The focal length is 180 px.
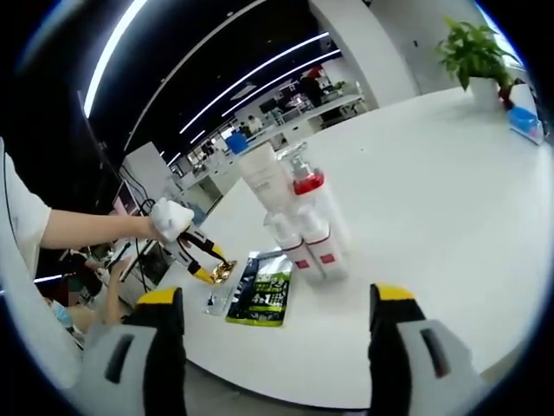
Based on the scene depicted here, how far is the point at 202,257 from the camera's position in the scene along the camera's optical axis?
1.628 ft

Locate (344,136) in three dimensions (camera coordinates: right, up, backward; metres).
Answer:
(0.301, 0.309, -0.714)

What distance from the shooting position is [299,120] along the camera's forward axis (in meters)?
2.345

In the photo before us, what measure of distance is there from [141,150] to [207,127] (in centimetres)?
220.0

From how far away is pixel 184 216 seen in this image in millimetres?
312

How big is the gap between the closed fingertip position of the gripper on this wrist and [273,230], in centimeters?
7.7

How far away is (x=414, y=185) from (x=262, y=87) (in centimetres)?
530.5

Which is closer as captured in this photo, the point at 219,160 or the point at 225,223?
the point at 225,223

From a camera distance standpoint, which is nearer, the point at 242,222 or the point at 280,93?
the point at 242,222

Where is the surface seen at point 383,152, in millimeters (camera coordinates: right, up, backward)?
(297, 151, -418)

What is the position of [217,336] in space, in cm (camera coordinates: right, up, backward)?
(-9.4, -21.1, -23.0)

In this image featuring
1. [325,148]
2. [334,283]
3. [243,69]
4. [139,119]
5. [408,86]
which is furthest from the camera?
[243,69]

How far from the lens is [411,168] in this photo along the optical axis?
30.0cm

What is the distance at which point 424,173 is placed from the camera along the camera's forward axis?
26.3cm

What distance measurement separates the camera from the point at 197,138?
195.74 inches

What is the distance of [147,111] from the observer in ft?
8.572

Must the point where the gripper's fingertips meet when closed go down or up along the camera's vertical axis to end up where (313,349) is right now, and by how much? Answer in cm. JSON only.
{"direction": "down", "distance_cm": 10.3}

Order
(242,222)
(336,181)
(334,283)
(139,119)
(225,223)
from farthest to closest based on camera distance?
(139,119) → (225,223) → (242,222) → (336,181) → (334,283)

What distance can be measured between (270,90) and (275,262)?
5.287 metres

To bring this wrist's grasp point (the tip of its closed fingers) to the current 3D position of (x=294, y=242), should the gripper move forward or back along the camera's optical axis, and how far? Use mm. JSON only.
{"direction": "forward", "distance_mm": 68}

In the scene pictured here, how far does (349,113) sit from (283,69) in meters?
2.794

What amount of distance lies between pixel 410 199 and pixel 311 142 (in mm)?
747

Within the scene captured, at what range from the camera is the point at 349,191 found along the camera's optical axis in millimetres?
372

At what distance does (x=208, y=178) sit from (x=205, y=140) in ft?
6.209

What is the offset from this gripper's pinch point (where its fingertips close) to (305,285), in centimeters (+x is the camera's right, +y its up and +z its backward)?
(3.3, -5.7, -11.3)

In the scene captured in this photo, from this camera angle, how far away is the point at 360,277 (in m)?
0.202

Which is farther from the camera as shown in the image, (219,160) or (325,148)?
(219,160)
